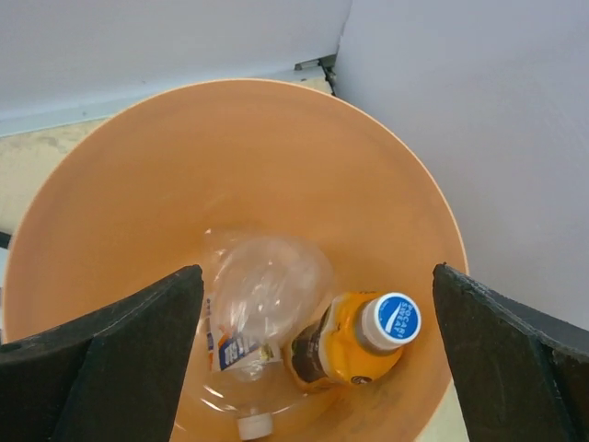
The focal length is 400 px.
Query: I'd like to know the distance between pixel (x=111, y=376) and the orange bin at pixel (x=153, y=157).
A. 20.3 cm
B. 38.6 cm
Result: A.
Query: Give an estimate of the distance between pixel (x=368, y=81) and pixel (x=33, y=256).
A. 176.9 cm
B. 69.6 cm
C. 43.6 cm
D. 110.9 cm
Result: C.
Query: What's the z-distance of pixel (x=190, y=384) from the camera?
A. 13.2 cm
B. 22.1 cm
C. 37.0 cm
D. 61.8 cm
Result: C.
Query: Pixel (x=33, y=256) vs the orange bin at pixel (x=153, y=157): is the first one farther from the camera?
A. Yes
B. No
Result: B.
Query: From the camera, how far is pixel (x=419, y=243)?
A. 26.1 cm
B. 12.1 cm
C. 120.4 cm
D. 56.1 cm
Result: A.
